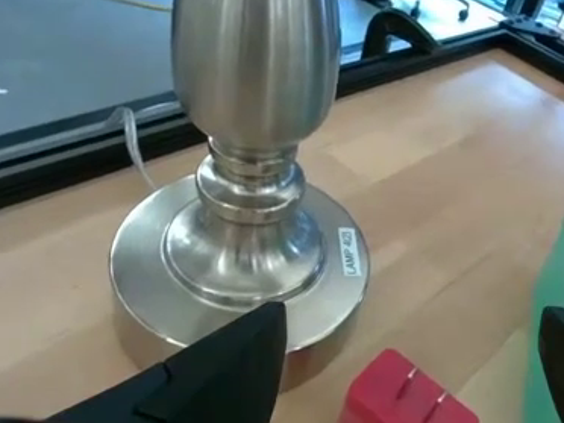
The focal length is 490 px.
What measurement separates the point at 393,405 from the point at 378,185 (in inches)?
8.07

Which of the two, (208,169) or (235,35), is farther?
(208,169)

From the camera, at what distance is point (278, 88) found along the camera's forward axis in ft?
0.547

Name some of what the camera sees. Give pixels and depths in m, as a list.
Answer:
- small red block (405, 420): 0.168 m

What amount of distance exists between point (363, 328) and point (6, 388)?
16.4cm

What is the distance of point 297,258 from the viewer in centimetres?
23.3

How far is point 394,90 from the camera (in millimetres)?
464

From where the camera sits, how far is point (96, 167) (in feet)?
1.070

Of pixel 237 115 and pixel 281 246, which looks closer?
pixel 237 115

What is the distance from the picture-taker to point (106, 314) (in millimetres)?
256

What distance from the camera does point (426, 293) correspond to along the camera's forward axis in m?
0.283

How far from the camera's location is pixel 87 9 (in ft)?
7.953

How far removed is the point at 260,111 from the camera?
173mm

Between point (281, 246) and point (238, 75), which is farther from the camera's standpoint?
point (281, 246)

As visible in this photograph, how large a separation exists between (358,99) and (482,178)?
0.134 meters

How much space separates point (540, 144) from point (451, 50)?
6.06 inches

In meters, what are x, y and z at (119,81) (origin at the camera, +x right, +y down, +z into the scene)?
(-0.607, -0.494, 2.026)

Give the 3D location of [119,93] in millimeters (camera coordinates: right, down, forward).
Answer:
(-589, -435, 1967)
